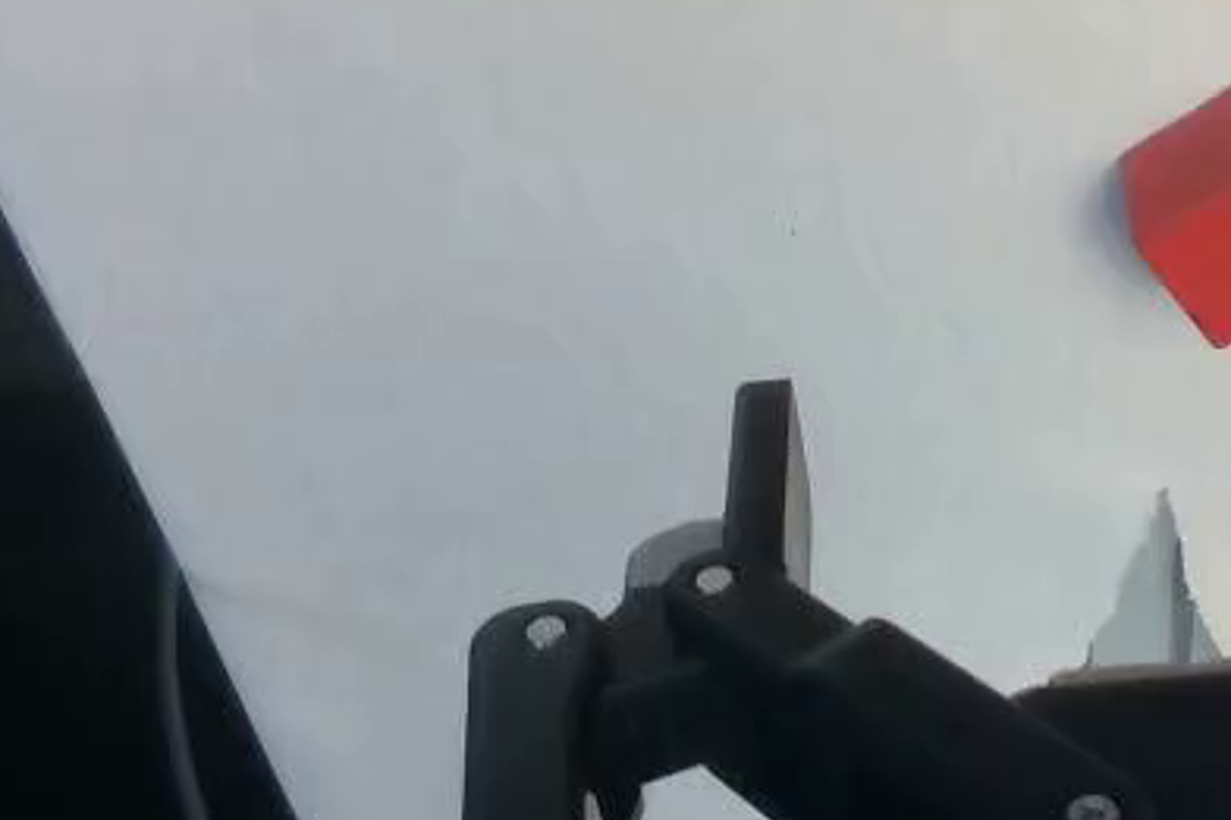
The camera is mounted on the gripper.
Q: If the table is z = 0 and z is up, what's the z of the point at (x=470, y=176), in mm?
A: 0 mm
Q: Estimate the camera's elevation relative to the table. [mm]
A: 525 mm
